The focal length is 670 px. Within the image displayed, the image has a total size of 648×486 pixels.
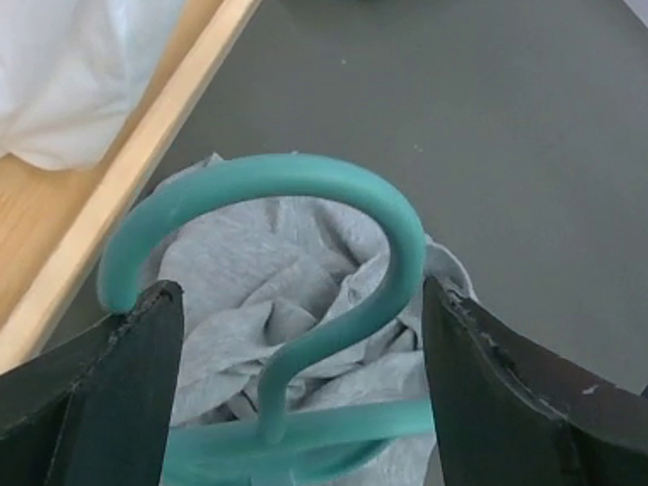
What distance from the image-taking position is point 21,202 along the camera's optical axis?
14.29 inches

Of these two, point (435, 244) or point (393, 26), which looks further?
point (393, 26)

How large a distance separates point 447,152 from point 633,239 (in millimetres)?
176

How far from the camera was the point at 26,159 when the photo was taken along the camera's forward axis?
1.132ft

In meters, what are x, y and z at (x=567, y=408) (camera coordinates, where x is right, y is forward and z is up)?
(0.028, 0.079, -0.019)

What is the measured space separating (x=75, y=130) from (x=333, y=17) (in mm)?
270

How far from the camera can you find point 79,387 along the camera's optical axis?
85 millimetres

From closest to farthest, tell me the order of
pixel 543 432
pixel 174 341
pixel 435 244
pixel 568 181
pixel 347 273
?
pixel 543 432 < pixel 174 341 < pixel 347 273 < pixel 435 244 < pixel 568 181

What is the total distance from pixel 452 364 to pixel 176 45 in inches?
14.56

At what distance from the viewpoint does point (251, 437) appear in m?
0.16

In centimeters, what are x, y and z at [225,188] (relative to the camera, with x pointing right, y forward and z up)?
(-1.4, 9.7, 0.8)

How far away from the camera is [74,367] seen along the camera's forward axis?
9.3 centimetres

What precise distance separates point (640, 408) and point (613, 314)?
1.535ft

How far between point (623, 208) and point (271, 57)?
31.5cm

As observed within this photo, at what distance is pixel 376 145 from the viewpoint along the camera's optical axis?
0.48 meters

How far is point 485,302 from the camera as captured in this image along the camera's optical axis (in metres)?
0.47

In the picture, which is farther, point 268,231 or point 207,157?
point 207,157

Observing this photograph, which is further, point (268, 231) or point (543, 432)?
point (268, 231)

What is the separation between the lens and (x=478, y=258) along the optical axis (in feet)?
1.58

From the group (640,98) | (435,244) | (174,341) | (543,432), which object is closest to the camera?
(543,432)

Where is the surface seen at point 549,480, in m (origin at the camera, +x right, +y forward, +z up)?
(0.024, 0.072, -0.025)

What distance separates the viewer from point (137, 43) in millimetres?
247

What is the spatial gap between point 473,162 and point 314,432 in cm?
38.4
